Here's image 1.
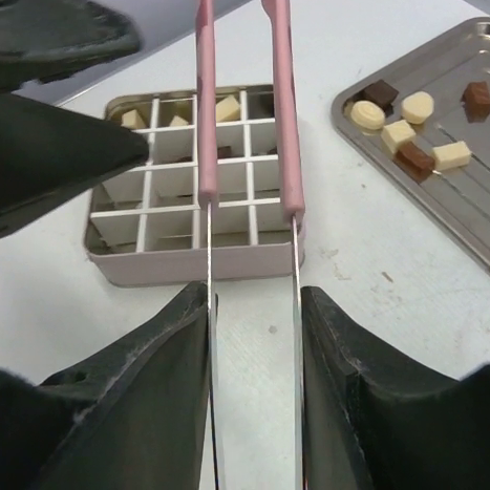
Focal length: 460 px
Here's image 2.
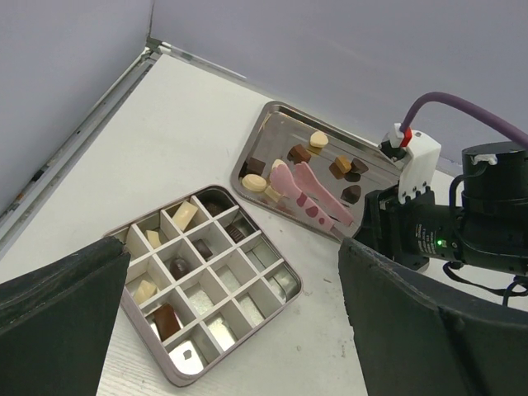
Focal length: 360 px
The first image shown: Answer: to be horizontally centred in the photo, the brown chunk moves left.
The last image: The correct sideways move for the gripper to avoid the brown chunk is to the right.
